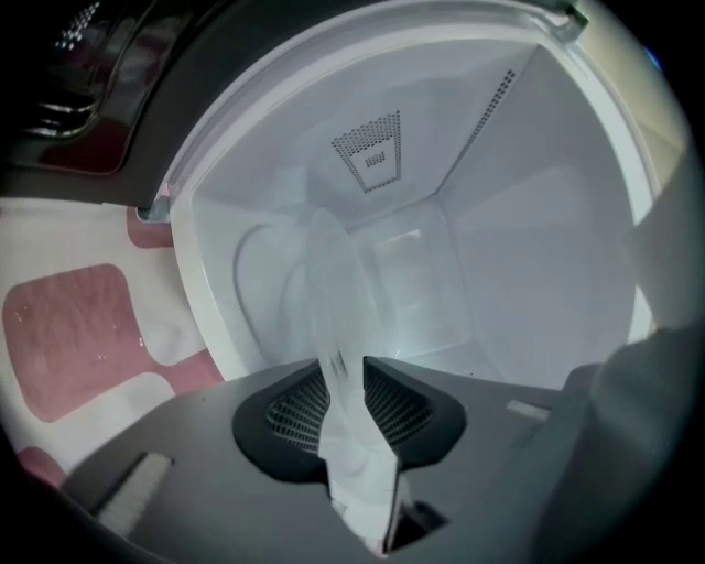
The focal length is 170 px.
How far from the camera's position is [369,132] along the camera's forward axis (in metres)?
0.10

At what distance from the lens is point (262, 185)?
81 millimetres

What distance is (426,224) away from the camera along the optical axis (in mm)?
254

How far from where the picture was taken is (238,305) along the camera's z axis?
74 mm

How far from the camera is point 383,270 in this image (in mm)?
298

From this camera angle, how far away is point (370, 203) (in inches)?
9.49

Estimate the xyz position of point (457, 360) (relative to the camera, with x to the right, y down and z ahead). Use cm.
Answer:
(18.2, 13.6, 23.4)

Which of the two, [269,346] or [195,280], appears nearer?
[195,280]

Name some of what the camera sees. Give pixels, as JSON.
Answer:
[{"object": "turntable plate", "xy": [329, 289]}]

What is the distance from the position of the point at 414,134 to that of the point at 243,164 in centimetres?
12.8

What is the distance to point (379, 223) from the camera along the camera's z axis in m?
0.28

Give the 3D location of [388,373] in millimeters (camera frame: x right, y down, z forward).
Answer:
(21, 51, 82)

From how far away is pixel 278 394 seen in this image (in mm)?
61

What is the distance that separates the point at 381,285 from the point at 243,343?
0.26 m

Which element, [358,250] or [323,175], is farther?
[358,250]

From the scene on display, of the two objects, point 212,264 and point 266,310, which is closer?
point 212,264

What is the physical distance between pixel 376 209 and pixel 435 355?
0.28m

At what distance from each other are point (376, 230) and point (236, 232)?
0.790ft
